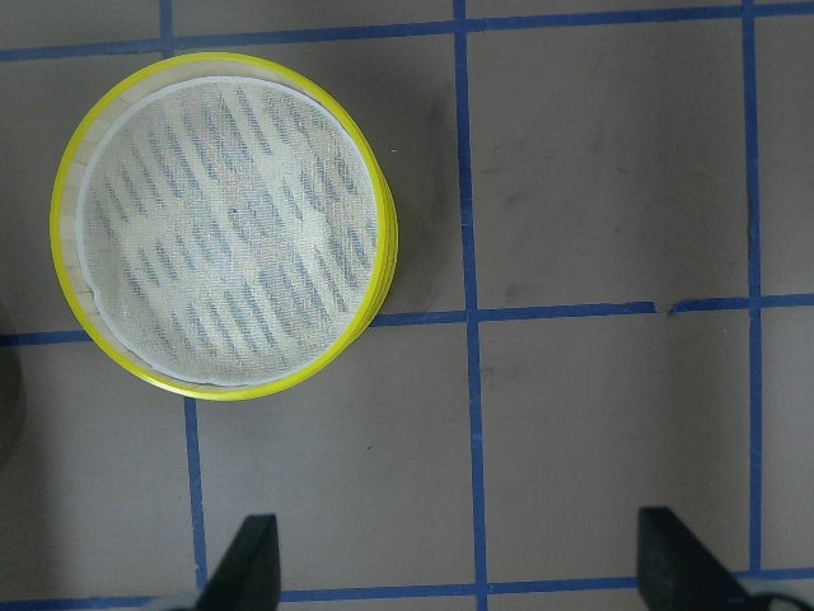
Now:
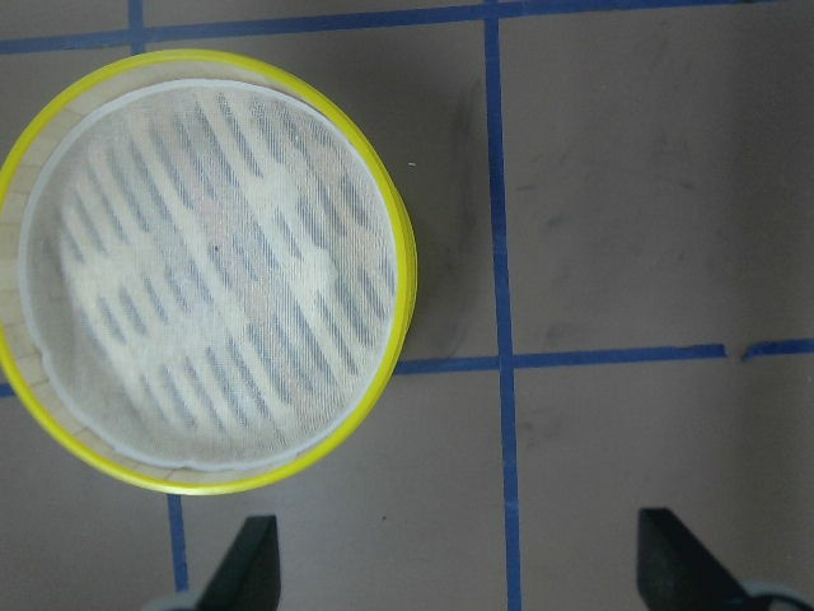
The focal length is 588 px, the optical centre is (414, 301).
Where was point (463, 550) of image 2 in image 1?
[436, 476]
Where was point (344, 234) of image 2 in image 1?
[336, 200]
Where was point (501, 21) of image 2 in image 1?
[469, 34]
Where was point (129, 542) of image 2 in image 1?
[152, 469]
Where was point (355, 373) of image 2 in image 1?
[344, 311]
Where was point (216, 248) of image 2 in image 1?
[235, 211]
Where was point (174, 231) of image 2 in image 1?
[201, 196]
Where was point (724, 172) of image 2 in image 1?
[652, 158]
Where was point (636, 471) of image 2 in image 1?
[581, 409]
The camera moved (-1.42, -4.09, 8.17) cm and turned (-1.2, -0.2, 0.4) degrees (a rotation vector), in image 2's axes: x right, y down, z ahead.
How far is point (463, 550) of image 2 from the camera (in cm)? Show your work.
Match in image 1: (436, 476)
Lens distortion: small
With the camera's turn undone = (436, 476) rotated by (1.2, 0.2, -0.4) degrees = (439, 463)
Parallax in y = 463 - 550 = -87 px
Pixels from centre = 463 - 301 = 162 px
Depth = (focal length * move down - pixels from centre * move ahead) / parallax = (588 * (-4.09) - 162 * 8.17) / (-87) = (-2404.92 - 1323.54) / (-87) = -3728.46 / (-87) = 42.9 cm
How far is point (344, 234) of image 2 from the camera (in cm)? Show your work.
Match in image 1: (336, 200)
Lens distortion: small
With the camera's turn undone = (336, 200) rotated by (1.2, 0.2, -0.4) degrees = (337, 188)
Parallax in y = 188 - 234 = -46 px
Pixels from centre = 188 - 301 = -113 px
Depth = (focal length * move down - pixels from centre * move ahead) / parallax = (588 * (-4.09) - (-113) * 8.17) / (-46) = (-2404.92 - (-923.21)) / (-46) = -1481.71 / (-46) = 32.2 cm
